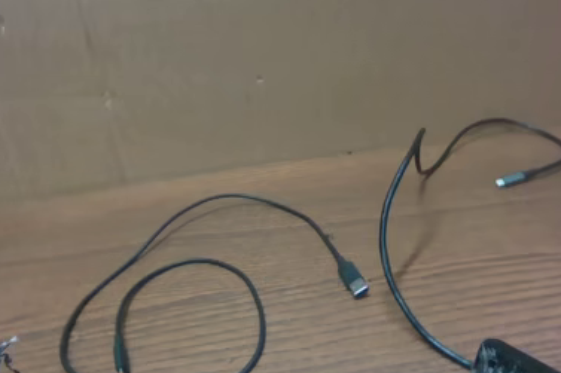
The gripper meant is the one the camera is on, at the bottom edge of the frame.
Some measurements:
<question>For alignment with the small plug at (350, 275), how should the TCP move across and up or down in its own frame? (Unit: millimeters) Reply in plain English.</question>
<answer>To center the small plug at (350, 275) on the tool axis, the gripper moves 89 millimetres right and 158 millimetres down.</answer>
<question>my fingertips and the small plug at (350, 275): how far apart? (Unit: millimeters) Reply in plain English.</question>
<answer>Measured at the fingertips, my distance to the small plug at (350, 275) is 312 millimetres.</answer>
